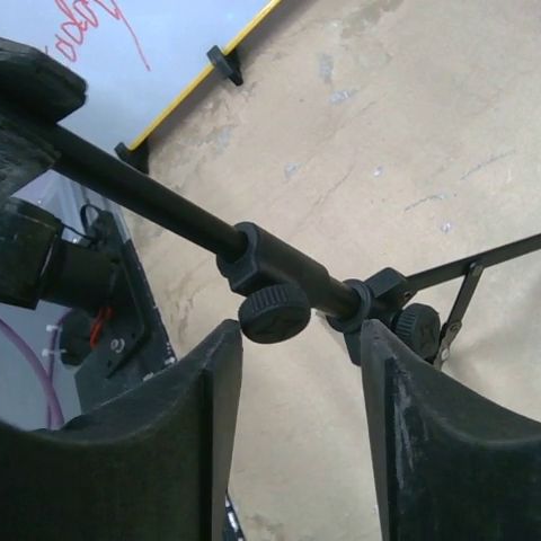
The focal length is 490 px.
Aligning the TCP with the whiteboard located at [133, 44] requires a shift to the left.
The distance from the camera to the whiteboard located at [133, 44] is 476 mm.
